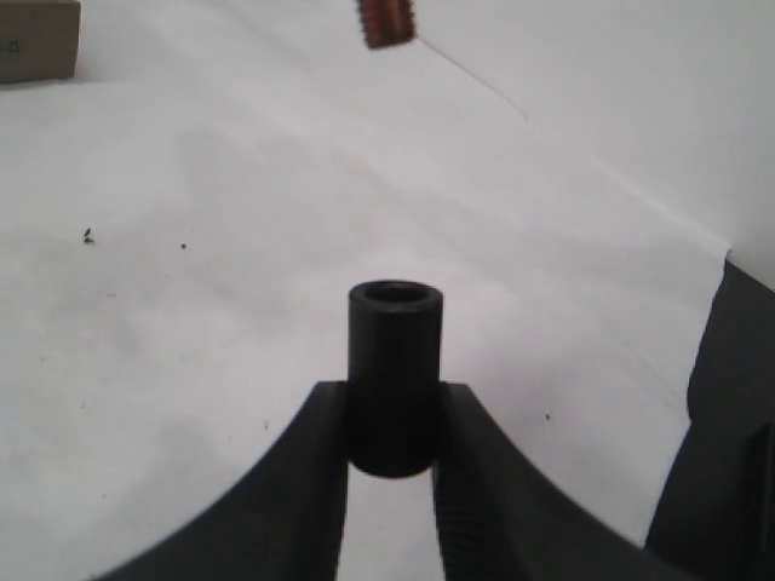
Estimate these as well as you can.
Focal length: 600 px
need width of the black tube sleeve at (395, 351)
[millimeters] 17mm.
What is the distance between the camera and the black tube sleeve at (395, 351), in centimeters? 10.6cm.
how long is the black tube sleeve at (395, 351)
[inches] 1.5in.
